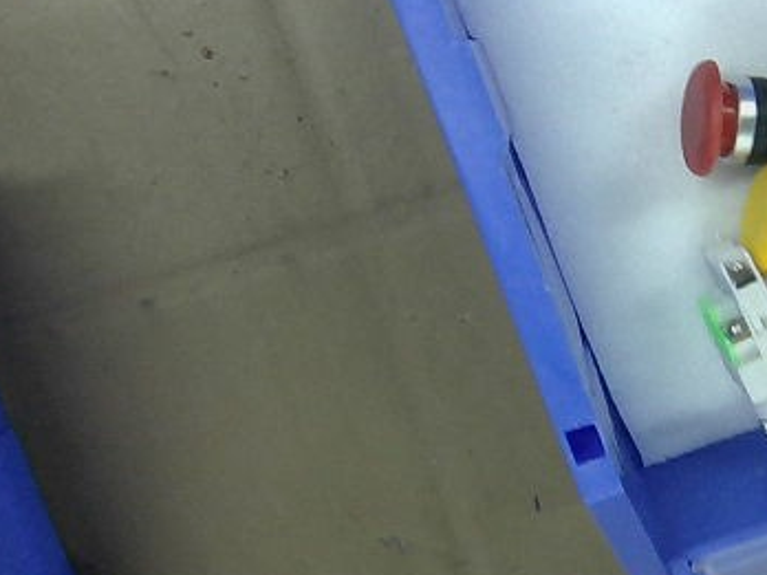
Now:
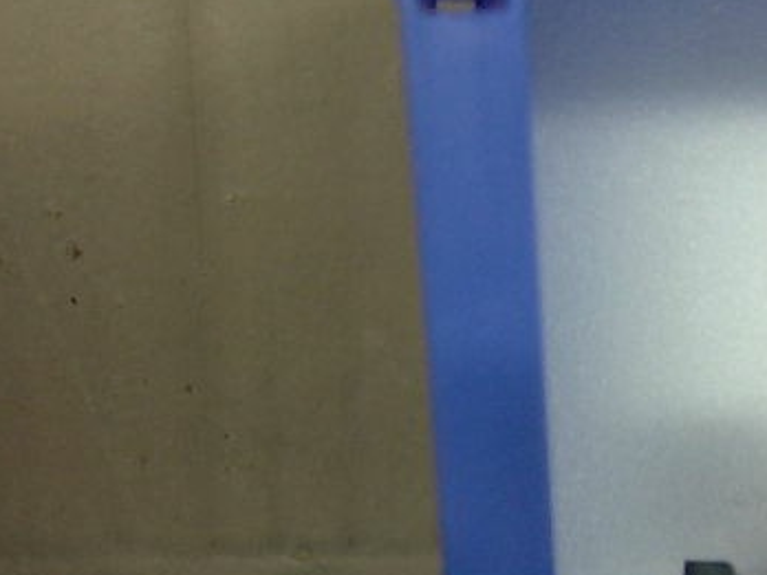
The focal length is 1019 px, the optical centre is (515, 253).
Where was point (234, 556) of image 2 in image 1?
[359, 217]
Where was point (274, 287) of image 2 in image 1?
[330, 38]
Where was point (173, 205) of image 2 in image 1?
[255, 7]
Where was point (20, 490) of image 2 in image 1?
[220, 214]
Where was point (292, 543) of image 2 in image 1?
[390, 198]
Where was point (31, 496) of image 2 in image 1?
[228, 216]
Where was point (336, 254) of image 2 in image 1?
[360, 6]
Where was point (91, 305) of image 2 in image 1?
[227, 84]
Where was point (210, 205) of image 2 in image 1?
[277, 0]
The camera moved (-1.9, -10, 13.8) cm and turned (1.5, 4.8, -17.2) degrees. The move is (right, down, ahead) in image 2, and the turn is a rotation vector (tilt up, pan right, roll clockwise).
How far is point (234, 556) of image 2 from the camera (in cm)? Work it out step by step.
Same point in image 1: (359, 217)
Lens distortion: small
Without the rotation = (359, 217) rotated by (-1.5, -4.8, 17.2) degrees = (286, 185)
Disparity in y = 185 - 556 = -371 px
Pixels from centre = 185 - 253 = -68 px
Depth = (focal length × move down - pixels from centre × move ahead) / disparity = (1019 × (-10) - (-68) × 13.8) / (-371) = (-10190 - (-938.4)) / (-371) = -9251.6 / (-371) = 24.9 cm
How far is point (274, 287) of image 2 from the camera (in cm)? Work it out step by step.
Same point in image 1: (330, 38)
Lens distortion: small
Without the rotation = (330, 38) rotated by (-1.5, -4.8, 17.2) degrees = (312, 4)
Disparity in y = 4 - 287 = -283 px
Pixels from centre = 4 - 253 = -249 px
Depth = (focal length × move down - pixels from centre × move ahead) / disparity = (1019 × (-10) - (-249) × 13.8) / (-283) = (-10190 - (-3436.2)) / (-283) = -6753.8 / (-283) = 23.9 cm
